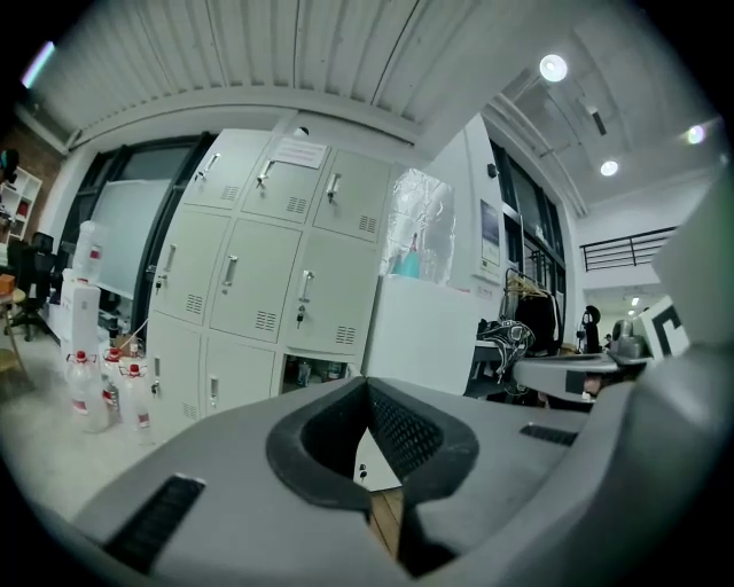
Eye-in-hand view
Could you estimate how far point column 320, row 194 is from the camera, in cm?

62.0

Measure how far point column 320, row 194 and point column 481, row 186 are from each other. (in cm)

188.0

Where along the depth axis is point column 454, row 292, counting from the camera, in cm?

70.1

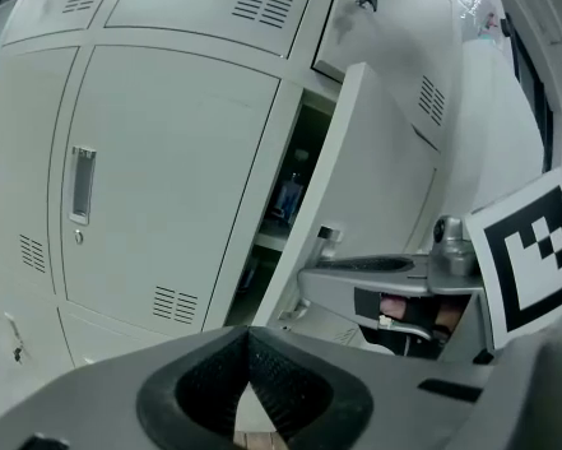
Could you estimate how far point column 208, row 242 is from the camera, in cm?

23.5

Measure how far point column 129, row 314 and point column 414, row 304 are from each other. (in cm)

36.5

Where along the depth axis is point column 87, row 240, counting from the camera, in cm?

19.4

